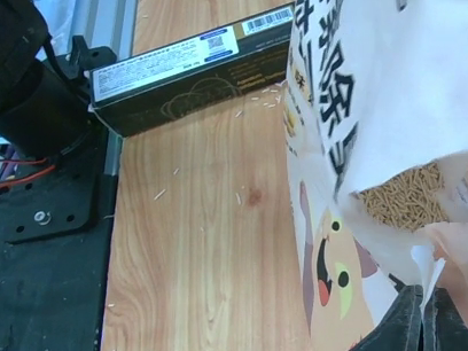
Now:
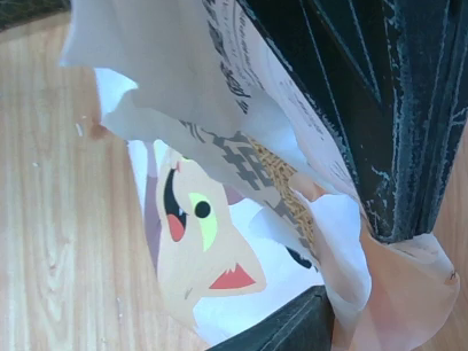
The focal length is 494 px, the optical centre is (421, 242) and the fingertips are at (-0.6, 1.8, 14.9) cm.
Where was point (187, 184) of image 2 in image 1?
[334, 253]
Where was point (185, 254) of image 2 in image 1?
[328, 319]
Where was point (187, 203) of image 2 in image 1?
[333, 271]
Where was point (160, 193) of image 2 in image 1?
[314, 259]
